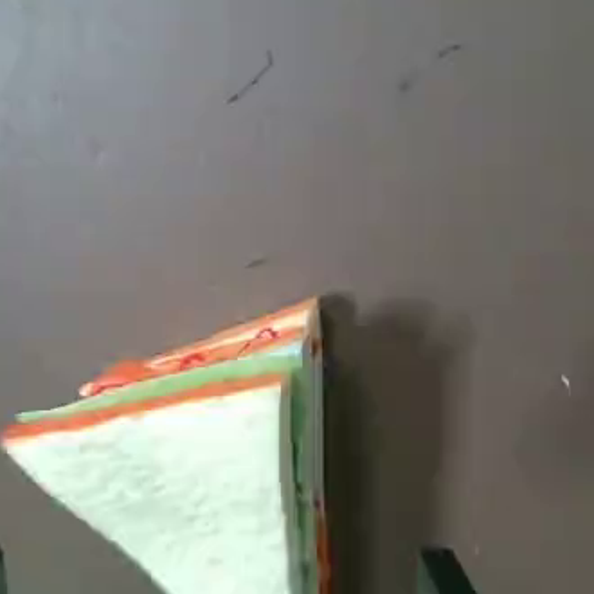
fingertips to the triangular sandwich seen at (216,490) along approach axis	0.065 m.
